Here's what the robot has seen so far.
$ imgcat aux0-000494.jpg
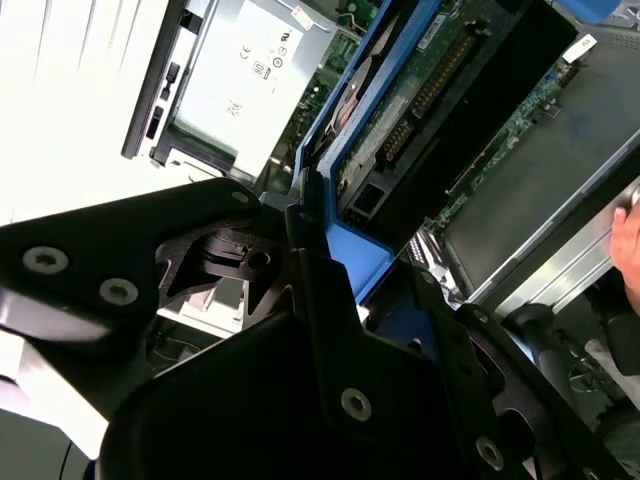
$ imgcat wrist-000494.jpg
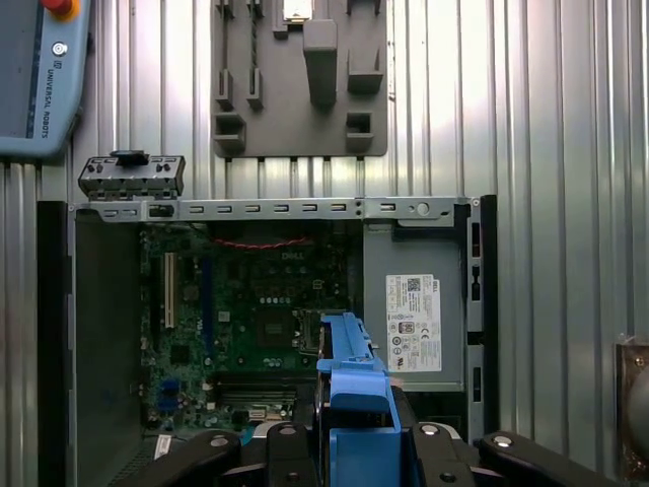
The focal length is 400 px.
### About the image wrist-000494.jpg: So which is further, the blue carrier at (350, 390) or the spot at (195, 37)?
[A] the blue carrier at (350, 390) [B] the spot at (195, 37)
[B] the spot at (195, 37)

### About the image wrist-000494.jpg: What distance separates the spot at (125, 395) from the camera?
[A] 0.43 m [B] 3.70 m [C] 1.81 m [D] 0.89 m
[A] 0.43 m

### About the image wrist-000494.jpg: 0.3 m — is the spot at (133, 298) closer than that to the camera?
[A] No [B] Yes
[A] No

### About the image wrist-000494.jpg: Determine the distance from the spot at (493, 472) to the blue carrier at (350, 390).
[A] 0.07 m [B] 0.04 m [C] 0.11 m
[B] 0.04 m

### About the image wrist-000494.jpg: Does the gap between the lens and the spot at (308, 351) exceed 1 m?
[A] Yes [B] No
[B] No

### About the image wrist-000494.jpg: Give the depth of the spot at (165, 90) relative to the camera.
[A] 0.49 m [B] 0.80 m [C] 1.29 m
[A] 0.49 m

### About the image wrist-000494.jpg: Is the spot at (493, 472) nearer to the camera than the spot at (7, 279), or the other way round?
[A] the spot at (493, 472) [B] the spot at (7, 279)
[A] the spot at (493, 472)

